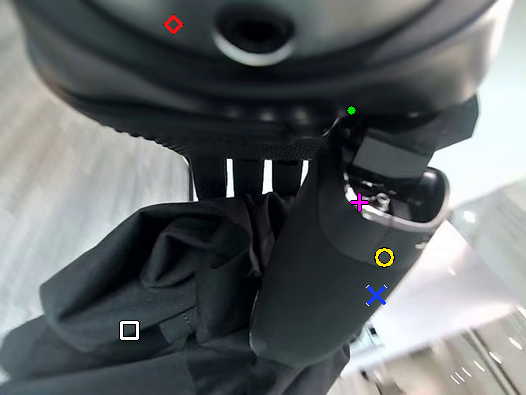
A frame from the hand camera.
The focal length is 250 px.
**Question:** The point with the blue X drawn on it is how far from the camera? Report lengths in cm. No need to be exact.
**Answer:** 6

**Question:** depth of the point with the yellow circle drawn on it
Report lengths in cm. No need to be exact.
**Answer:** 6

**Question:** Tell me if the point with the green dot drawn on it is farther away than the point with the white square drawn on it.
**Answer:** no

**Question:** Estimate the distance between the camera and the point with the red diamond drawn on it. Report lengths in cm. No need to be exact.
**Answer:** 4

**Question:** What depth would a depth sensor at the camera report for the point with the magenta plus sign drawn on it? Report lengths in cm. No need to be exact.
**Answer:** 5

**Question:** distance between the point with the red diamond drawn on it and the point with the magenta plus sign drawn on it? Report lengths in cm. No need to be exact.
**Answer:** 5

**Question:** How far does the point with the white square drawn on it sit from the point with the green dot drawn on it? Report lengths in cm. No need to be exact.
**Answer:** 10

